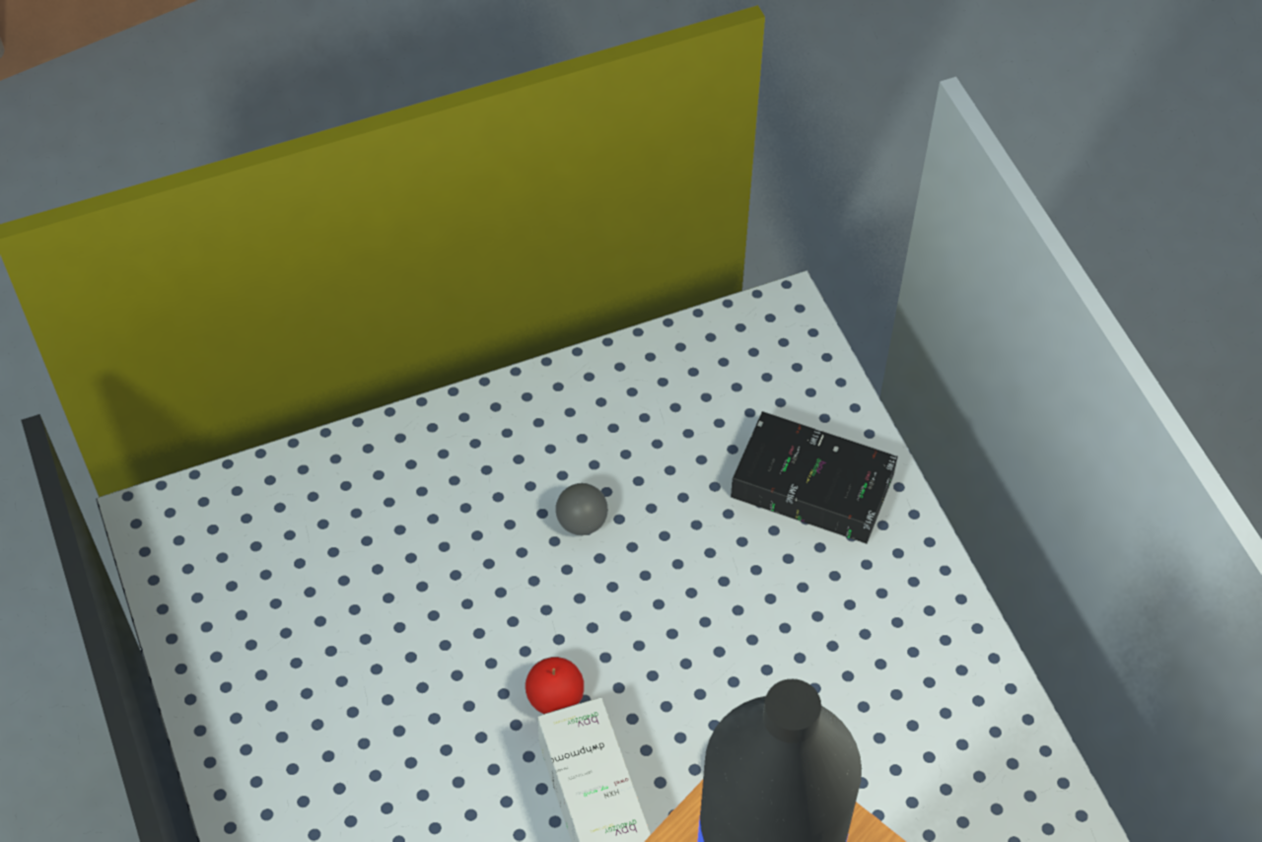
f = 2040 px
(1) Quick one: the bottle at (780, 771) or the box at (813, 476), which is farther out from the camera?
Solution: the box
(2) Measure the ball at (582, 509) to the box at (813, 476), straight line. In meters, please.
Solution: 0.25 m
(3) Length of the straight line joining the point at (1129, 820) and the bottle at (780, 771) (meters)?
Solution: 1.41 m
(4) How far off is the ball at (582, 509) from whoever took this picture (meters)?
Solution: 2.16 m
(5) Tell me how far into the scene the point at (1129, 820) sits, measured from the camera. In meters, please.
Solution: 2.38 m
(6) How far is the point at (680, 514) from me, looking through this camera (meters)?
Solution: 2.22 m
